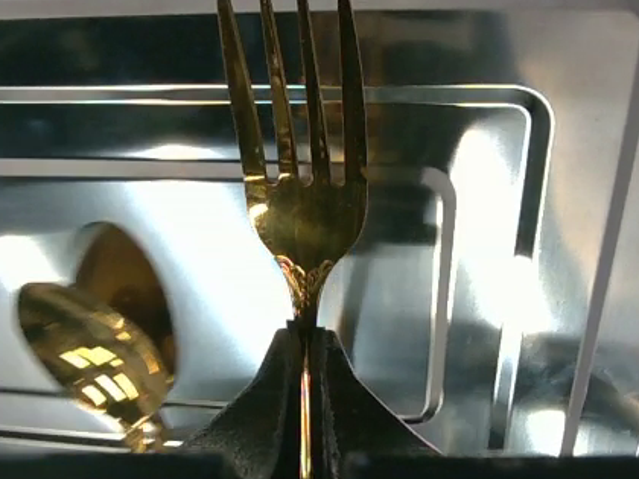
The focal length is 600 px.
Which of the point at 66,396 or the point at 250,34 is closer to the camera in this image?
the point at 250,34

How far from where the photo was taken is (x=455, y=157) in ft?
0.53

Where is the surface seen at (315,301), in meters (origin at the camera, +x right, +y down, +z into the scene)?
(-0.001, 0.014, 0.137)

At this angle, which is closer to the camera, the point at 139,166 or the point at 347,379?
the point at 347,379

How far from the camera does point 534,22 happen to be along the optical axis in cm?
14.6

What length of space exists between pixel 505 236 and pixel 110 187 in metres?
0.12

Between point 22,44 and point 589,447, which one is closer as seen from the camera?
point 22,44

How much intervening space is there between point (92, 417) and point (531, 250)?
0.540 ft

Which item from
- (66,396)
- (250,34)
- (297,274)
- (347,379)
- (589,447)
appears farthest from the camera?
(66,396)

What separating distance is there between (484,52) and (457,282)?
0.212 ft

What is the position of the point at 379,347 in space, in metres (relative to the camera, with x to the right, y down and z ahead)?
(0.019, 0.034, 0.188)

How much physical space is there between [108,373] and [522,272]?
128 mm

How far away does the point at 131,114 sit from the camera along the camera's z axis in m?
0.17

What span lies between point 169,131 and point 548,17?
0.10m

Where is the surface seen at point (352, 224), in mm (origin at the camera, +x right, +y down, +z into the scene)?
(7, -3, 132)

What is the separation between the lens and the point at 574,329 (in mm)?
177

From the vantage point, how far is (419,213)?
169 mm

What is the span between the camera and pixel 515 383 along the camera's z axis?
7.37 inches

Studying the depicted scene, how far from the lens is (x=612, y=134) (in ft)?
0.51

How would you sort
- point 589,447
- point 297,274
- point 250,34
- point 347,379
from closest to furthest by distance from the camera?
point 347,379, point 297,274, point 250,34, point 589,447

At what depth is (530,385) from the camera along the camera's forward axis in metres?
0.19

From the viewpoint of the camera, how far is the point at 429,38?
15.1cm

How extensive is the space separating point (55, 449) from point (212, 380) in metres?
0.08
